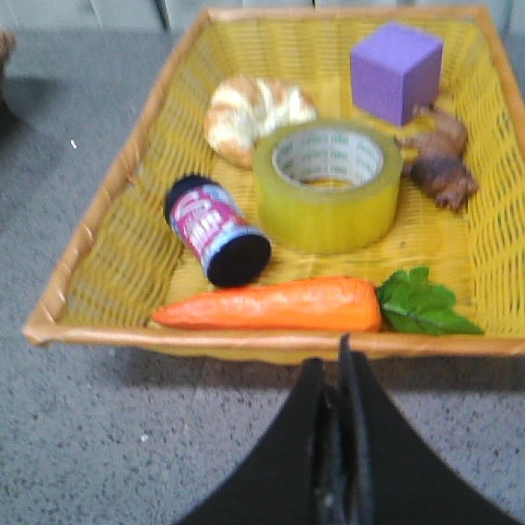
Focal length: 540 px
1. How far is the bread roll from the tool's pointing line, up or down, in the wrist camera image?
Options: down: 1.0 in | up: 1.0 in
up: 1.0 in
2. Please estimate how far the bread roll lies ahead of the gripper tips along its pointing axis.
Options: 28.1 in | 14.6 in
14.6 in
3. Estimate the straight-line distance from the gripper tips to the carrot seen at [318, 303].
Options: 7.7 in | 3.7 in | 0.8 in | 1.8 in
7.7 in
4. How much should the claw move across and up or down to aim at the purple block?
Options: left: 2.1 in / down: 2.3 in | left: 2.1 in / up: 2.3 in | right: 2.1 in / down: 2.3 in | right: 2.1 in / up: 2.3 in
right: 2.1 in / up: 2.3 in
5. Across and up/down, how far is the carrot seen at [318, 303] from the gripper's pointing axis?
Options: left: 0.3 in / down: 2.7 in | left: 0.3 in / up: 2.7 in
left: 0.3 in / down: 2.7 in
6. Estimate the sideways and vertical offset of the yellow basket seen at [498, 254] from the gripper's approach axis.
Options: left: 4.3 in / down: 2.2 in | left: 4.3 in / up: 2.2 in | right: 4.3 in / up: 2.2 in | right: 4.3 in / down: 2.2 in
right: 4.3 in / down: 2.2 in
